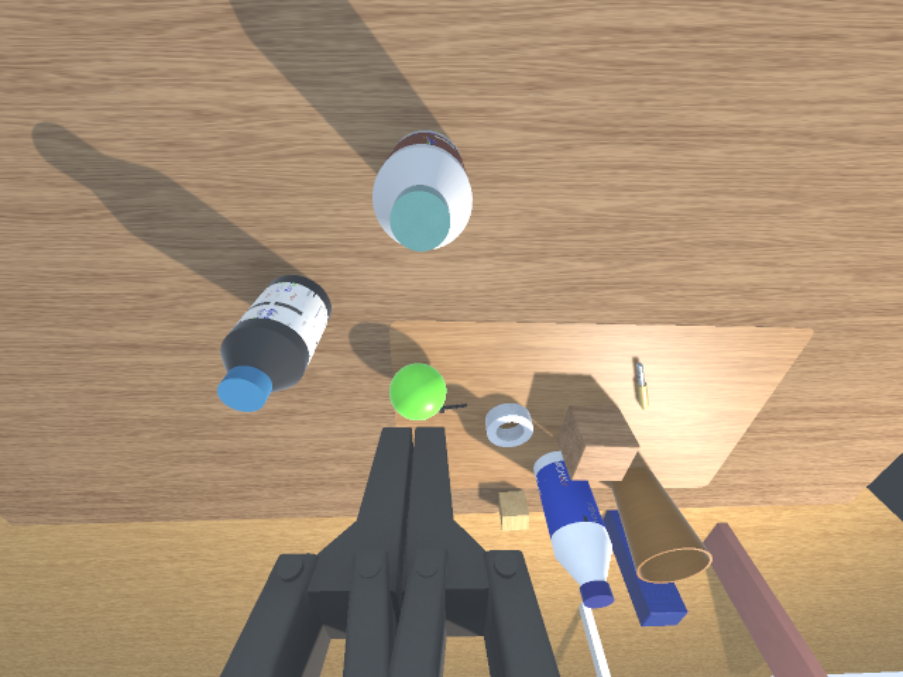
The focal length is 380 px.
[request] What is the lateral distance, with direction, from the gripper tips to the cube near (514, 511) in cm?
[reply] 9.7 right
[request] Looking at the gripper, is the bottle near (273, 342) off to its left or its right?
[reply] left
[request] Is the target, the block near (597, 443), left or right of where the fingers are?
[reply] right
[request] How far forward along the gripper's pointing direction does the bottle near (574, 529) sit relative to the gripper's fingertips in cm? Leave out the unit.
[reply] 14.0
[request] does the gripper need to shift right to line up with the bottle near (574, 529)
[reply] yes
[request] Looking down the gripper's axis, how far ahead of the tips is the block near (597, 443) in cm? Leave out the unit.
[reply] 18.5
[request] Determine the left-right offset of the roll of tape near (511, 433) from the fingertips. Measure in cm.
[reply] 8.5 right
